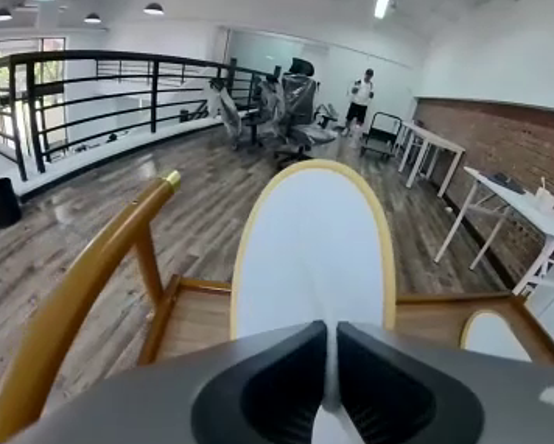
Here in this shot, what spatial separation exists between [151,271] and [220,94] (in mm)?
2775

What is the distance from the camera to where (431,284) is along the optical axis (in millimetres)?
1328

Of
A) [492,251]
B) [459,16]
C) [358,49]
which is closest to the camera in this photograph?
[492,251]

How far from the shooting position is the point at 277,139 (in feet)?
9.565

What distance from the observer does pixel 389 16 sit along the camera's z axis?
3.531m

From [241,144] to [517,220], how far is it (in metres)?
3.030

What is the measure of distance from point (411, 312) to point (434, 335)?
2.02 inches

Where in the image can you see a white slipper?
[312, 248]

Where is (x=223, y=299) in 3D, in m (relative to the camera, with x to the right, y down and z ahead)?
(-0.073, 0.103, 0.312)

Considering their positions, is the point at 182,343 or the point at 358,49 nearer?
the point at 182,343

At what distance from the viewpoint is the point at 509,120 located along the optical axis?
1524 mm

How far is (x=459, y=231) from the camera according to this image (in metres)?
2.030

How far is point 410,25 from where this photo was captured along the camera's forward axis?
3.511 meters

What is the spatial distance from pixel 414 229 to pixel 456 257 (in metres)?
0.461

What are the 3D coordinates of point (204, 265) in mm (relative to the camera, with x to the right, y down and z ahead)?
(-391, 233, 1269)

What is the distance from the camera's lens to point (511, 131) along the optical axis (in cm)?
150.3

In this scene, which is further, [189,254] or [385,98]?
[385,98]

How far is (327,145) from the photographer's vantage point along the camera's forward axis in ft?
13.281
